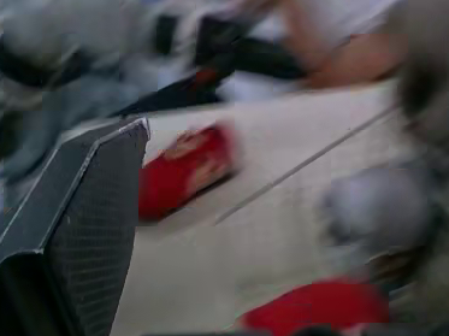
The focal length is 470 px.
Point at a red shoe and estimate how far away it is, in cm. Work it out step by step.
Position in the image: (199, 159)
Endpoints: (169, 146), (197, 194)
Span in the image = √((197 − 169)² + (194 − 146)²) = 56 px
Physical span ≈ 6.3 cm
Distance = focal length × physical span / span in the image = 470 × 6.3 / 56 = 52.9 cm
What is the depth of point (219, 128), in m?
0.534
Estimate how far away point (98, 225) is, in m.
0.074
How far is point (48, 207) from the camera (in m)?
0.065
